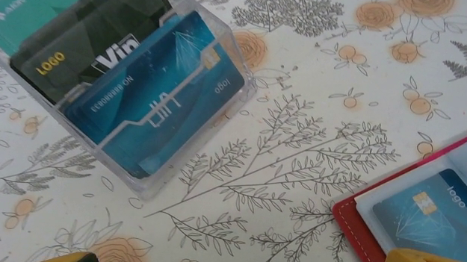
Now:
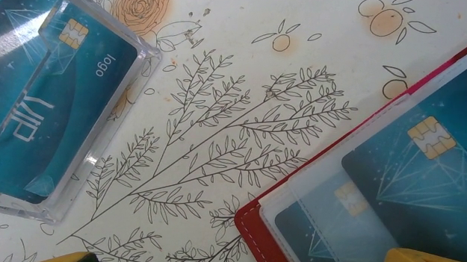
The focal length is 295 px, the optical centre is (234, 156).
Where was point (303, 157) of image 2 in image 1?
[363, 180]
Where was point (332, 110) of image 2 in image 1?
[384, 153]
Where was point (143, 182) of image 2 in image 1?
[233, 178]
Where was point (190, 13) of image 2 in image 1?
[282, 66]
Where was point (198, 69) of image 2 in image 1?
[286, 106]
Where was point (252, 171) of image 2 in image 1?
[325, 184]
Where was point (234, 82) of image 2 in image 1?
[314, 120]
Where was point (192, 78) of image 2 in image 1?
[281, 110]
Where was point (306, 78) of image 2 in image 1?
[367, 128]
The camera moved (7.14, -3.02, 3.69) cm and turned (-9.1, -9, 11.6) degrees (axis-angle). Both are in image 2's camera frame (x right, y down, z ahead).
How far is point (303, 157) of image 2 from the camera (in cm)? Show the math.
Match in image 1: (363, 180)
Lens distortion: small
Corrected for the turn = (363, 180) rotated by (9.1, 9, -11.6) degrees = (421, 99)
Parallax in x = 421 - 303 = 118 px
Pixels from centre = 421 - 234 = 187 px
Depth = (focal length × move right - pixels from centre × move ahead) / parallax = (295 × 7.14 - 187 × 3.69) / 118 = (2106.3 - 690.03) / 118 = 1416.27 / 118 = 12.0 cm
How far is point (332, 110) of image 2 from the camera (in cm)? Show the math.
Match in image 1: (384, 153)
Lens distortion: small
Corrected for the turn = (384, 153) rotated by (9.1, 9, -11.6) degrees = (443, 64)
Parallax in x = 443 - 332 = 111 px
Pixels from centre = 443 - 234 = 209 px
Depth = (focal length × move right - pixels from centre × move ahead) / parallax = (295 × 7.14 - 209 × 3.69) / 111 = (2106.3 - 771.21) / 111 = 1335.09 / 111 = 12.0 cm
